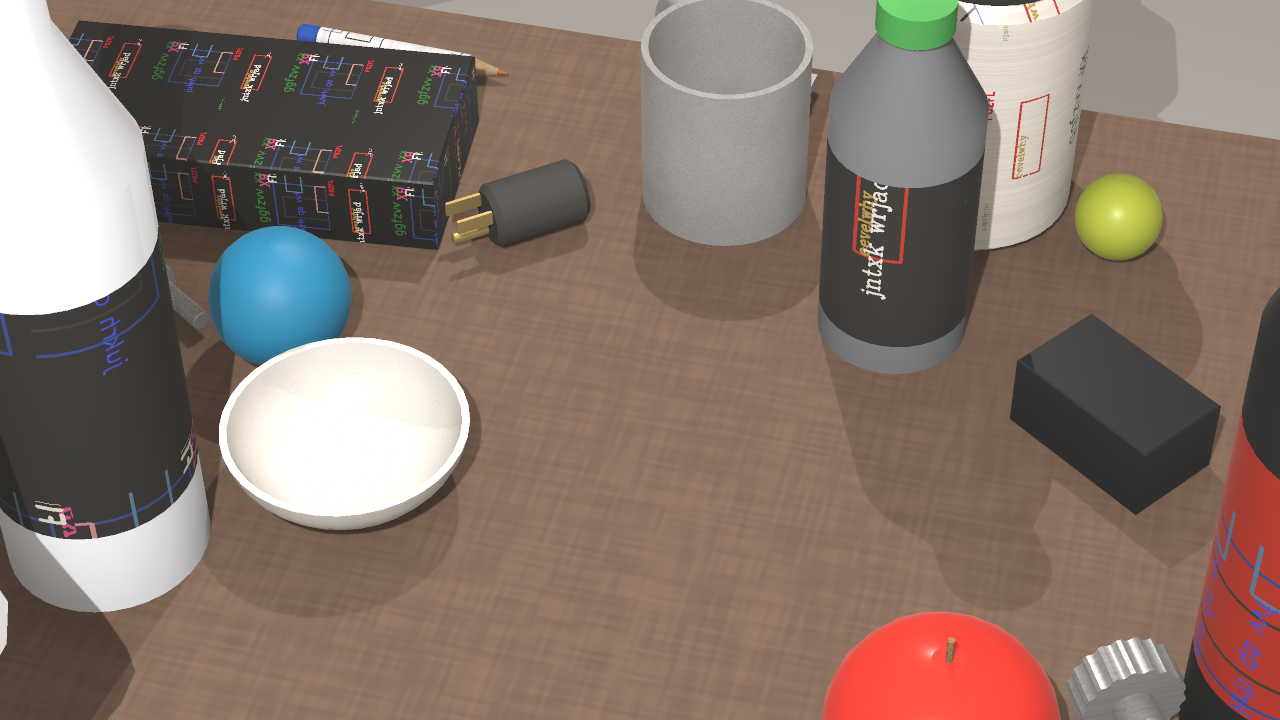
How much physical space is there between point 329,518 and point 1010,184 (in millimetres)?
316

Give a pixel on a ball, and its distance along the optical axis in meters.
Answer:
(1118, 216), 1.091 meters

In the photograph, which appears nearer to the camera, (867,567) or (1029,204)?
(867,567)

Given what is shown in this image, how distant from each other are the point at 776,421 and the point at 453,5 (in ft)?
4.53

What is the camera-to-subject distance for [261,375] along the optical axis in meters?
1.03

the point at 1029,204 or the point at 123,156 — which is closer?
the point at 123,156

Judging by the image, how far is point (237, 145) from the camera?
111.6cm

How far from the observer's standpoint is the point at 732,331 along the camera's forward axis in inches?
42.80

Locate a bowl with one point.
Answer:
[344,432]

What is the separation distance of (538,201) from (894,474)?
0.645 ft

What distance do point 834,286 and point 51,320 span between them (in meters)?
0.32

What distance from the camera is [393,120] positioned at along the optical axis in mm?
1127

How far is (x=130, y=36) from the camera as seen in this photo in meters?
1.17

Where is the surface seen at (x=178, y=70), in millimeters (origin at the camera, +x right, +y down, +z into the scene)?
(-200, -125, 1153)

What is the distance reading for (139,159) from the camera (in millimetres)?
876

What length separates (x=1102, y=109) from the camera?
225.7 cm

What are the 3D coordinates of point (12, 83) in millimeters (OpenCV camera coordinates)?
(-197, -87, 835)

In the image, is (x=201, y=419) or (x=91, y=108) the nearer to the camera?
(x=91, y=108)

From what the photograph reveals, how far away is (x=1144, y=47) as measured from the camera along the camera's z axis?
2318mm
